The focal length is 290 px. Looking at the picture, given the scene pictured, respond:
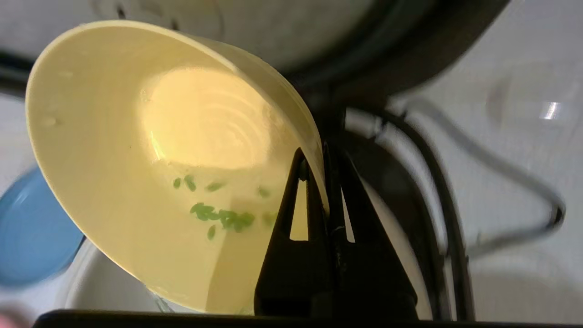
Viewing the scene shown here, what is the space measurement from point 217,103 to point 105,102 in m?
0.056

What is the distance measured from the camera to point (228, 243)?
6.86 inches

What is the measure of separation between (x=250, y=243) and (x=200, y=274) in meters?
0.032

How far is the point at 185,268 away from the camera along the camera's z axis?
0.164m

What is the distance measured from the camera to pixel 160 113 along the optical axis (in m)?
0.164

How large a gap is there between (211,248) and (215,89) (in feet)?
0.299

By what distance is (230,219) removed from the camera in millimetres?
179

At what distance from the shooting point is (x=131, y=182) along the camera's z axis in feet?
0.560

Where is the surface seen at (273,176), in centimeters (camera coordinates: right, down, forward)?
(-1.1, 0.7, 16.9)

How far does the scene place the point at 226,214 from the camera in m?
0.180

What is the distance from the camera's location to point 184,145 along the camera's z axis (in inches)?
6.78

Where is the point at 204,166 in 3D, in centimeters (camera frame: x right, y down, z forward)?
(-5.4, 0.1, 17.7)

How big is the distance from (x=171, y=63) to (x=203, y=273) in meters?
0.113

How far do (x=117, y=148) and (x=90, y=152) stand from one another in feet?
0.045

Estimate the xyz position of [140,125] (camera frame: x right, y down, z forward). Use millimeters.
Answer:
(-88, -23, 168)

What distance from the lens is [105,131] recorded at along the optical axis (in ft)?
0.514

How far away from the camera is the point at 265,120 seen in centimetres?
15.2

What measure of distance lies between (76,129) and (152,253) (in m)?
0.076
